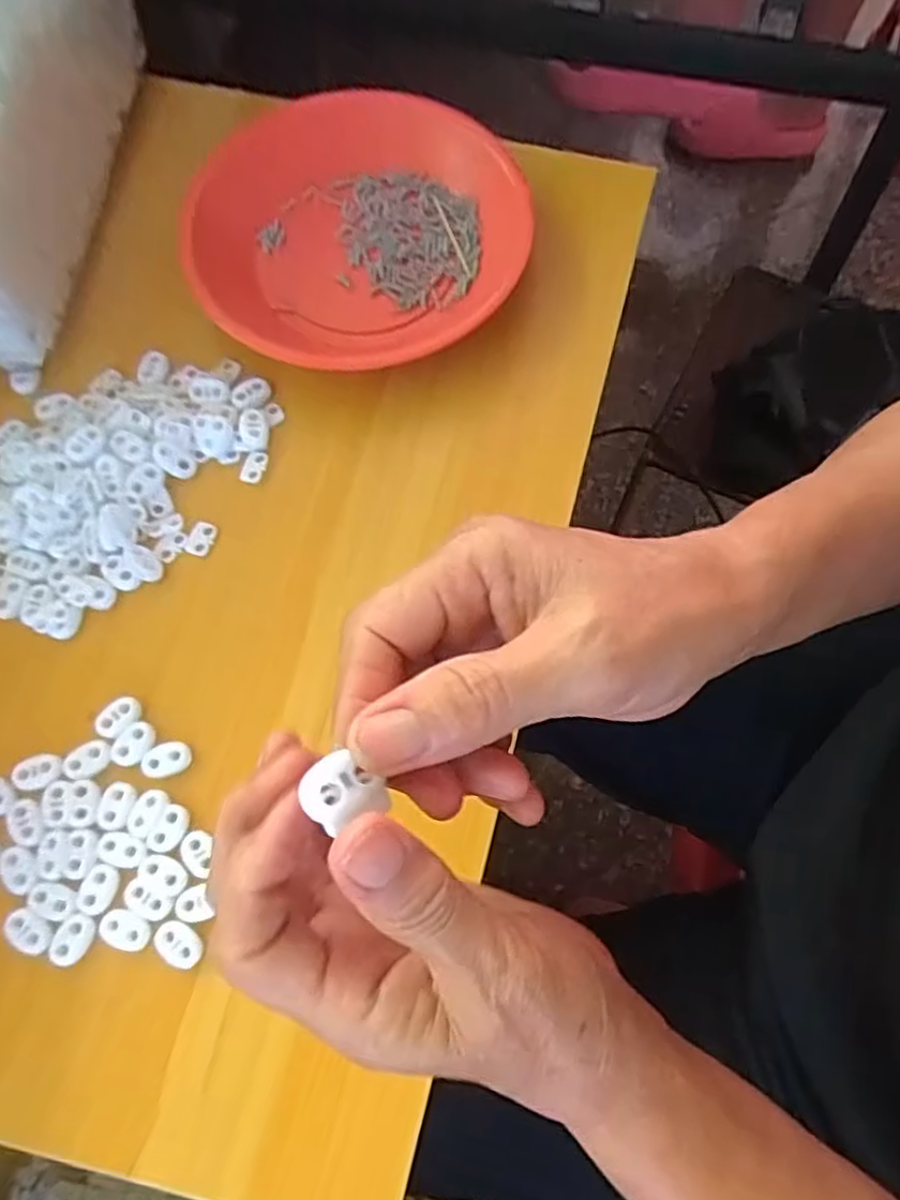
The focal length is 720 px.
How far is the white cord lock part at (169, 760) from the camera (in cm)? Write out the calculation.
Edge pixels: (140, 769), (191, 752)
Actual size ≈ 2.6 cm
Apparent size = √((191 − 140)² + (769 − 752)²) = 54 px
Depth = focal length × actual size / apparent size = 720 × 2.6 / 54 = 34.7 cm
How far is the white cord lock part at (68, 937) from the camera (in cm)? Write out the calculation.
Edge pixels: (85, 915), (58, 967)
Actual size ≈ 2.6 cm
Apparent size = √((85 − 58)² + (967 − 915)²) = 59 px
Depth = focal length × actual size / apparent size = 720 × 2.6 / 59 = 31.7 cm
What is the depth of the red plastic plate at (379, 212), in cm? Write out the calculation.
Edge pixels: (181, 230), (534, 230)
Actual size ≈ 20.7 cm
Apparent size = 534 − 181 = 353 px
Depth = focal length × actual size / apparent size = 720 × 20.7 / 353 = 42.2 cm
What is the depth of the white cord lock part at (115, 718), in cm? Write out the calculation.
Edge pixels: (95, 733), (138, 701)
Actual size ≈ 2.6 cm
Apparent size = √((138 − 95)² + (733 − 701)²) = 54 px
Depth = focal length × actual size / apparent size = 720 × 2.6 / 54 = 34.7 cm
